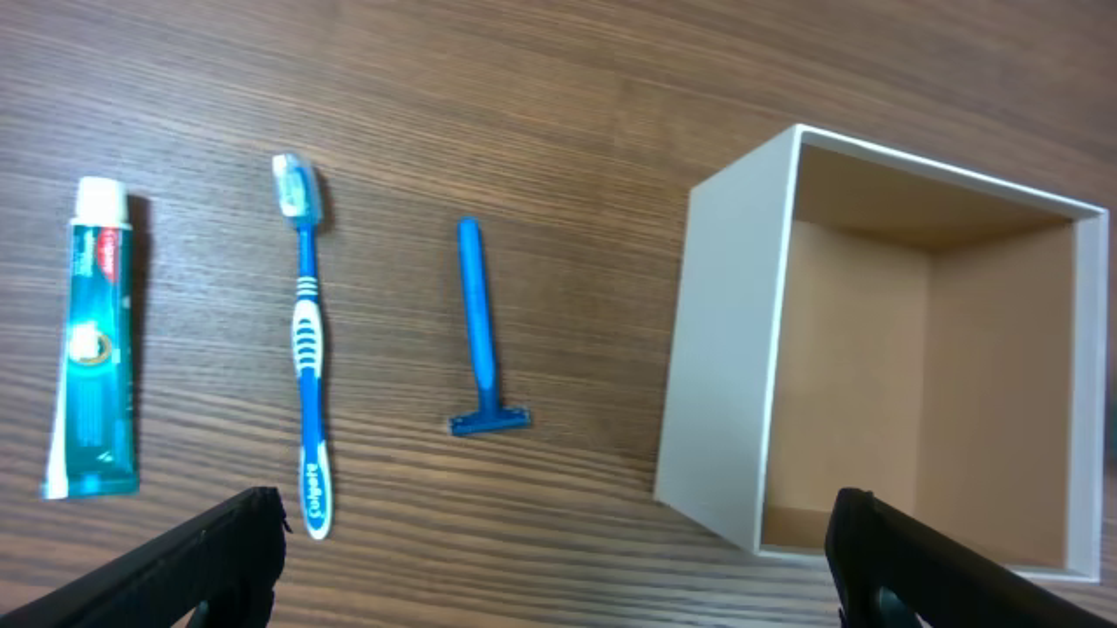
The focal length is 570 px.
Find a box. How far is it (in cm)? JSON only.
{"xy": [890, 346], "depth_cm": 37.0}
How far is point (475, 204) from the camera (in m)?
0.313
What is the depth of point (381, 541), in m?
0.287
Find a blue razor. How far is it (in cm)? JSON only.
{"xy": [494, 417], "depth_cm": 29.7}
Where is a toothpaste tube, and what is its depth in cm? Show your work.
Location: (91, 459)
Edge pixels: (89, 178), (89, 496)
Size in pixels = 496 − 178 = 318 px
Real size ≈ 14.4 cm
Distance from the camera = focal length × real size / size in pixels = 570 × 14.4 / 318 = 25.8 cm
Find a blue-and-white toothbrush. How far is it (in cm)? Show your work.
Location: (292, 171)
Edge pixels: (294, 155), (326, 534)
Size in pixels = √((326 − 294)² + (534 − 155)²) = 380 px
Real size ≈ 18.6 cm
Distance from the camera = focal length × real size / size in pixels = 570 × 18.6 / 380 = 27.9 cm
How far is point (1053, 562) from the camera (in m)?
0.283
